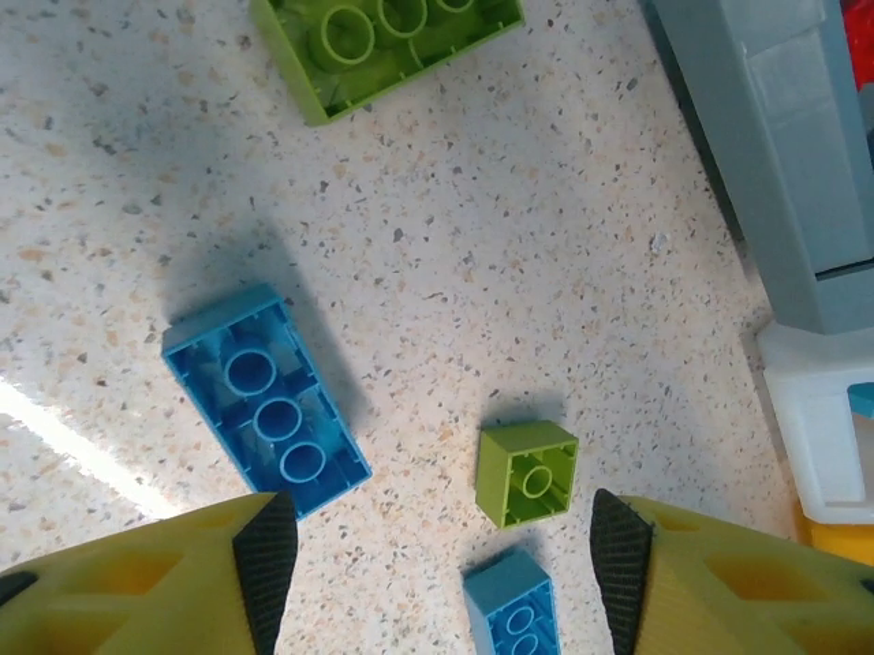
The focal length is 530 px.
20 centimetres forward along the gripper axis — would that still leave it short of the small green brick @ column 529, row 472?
no
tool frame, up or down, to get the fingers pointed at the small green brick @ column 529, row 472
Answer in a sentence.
To aim directly at the small green brick @ column 529, row 472, the end effector must shift, in its own frame, down.
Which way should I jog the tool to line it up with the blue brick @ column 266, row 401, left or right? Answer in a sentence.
Aligning the TCP with the blue brick @ column 266, row 401 requires a shift to the left.
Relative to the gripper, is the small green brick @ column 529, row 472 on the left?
no
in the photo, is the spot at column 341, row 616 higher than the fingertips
No.
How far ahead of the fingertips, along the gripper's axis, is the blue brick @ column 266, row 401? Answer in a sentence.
To be level with the blue brick @ column 266, row 401, the gripper must still advance 4.8 centimetres.
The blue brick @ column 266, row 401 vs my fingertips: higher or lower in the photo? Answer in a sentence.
The blue brick @ column 266, row 401 is higher in the photo.
